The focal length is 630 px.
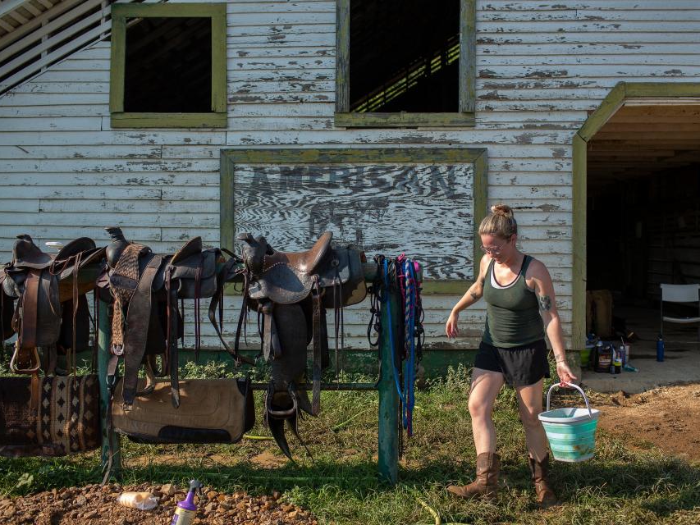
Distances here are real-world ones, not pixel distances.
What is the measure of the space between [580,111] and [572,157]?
48 centimetres

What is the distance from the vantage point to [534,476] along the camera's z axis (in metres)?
3.54

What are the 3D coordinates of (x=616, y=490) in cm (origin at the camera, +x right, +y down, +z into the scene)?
(155, 133, 365)

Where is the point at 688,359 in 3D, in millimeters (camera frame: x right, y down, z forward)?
(4236, 1215, 7849)

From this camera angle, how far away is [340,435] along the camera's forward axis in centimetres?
479

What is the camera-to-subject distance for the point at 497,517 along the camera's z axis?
3300mm

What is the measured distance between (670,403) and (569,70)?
11.3ft

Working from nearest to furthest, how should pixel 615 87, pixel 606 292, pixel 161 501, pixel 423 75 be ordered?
pixel 161 501, pixel 615 87, pixel 606 292, pixel 423 75

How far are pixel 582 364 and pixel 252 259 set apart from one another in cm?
507

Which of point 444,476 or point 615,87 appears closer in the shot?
point 444,476

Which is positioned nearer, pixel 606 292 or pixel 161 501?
pixel 161 501

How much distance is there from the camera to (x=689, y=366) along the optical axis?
7420mm

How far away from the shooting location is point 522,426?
4.87m

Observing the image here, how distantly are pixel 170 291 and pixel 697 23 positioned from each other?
5910 millimetres

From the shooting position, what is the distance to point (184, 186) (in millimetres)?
6537

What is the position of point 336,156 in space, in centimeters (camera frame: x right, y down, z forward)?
(-13, -109, 646)

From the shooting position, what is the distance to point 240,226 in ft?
21.4

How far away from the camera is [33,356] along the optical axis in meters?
3.70

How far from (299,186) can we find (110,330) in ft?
10.3

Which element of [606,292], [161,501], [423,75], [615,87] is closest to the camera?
[161,501]

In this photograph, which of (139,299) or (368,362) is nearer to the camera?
(139,299)

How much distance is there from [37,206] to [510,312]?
5.31m

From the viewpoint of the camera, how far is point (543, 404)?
20.0 ft
